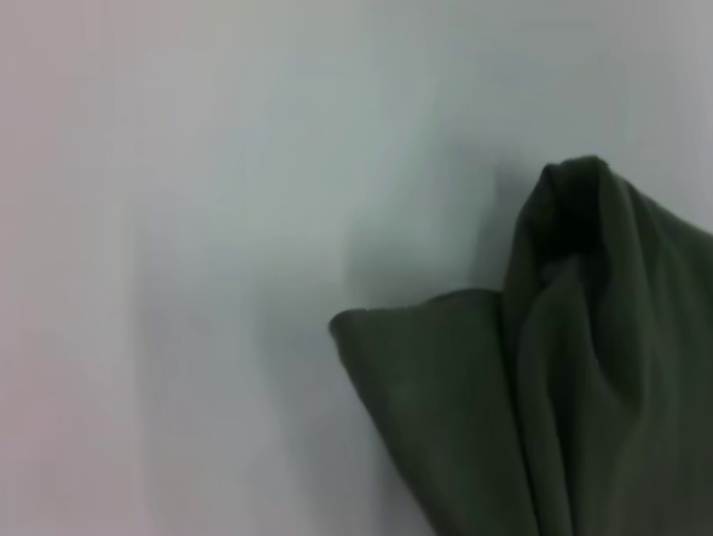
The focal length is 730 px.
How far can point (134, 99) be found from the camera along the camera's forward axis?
0.24 m

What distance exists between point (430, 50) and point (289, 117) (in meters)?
0.07

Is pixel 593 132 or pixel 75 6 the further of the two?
pixel 593 132

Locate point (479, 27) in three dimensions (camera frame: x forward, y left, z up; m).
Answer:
(0.297, -0.049, 0.097)

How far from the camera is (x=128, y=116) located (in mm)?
233

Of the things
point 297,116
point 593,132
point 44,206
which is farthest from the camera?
point 593,132

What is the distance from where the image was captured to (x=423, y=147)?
27.3cm

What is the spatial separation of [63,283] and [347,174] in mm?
99

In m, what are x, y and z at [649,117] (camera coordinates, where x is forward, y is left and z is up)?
(0.316, -0.125, 0.064)

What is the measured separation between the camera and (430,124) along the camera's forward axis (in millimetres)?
277

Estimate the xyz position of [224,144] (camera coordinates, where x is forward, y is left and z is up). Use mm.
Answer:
(243, 44, 41)

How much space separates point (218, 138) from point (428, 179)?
7.8 centimetres

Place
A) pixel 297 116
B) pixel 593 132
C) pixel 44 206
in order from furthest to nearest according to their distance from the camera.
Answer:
pixel 593 132, pixel 297 116, pixel 44 206

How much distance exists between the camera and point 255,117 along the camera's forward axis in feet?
0.82

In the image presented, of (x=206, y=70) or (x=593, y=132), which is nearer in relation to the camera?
(x=206, y=70)

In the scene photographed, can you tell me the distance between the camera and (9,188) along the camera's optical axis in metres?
0.22

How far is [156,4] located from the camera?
0.811 feet

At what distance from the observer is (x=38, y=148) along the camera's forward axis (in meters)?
0.22

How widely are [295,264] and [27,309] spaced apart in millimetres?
81

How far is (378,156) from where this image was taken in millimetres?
265

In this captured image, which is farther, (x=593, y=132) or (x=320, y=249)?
(x=593, y=132)

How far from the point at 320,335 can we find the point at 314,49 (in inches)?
4.11

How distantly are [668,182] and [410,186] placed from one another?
12.0cm
